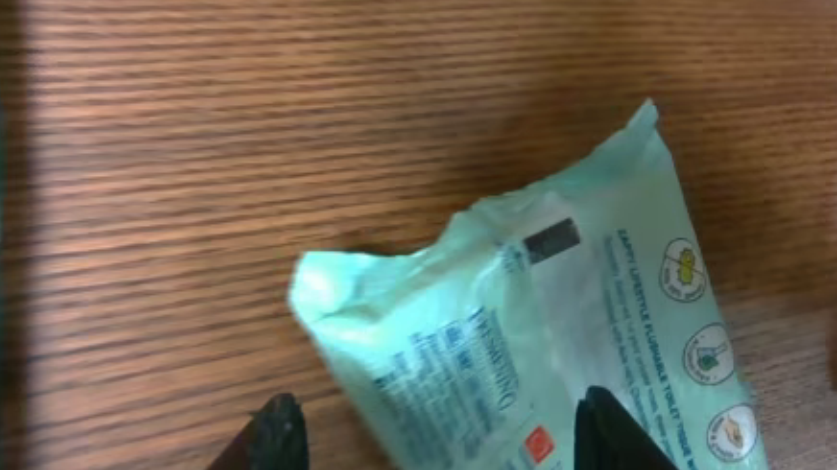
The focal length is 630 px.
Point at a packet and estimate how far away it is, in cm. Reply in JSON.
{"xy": [553, 302], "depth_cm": 11.2}
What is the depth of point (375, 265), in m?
0.111
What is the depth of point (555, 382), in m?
0.114
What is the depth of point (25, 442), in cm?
10.7
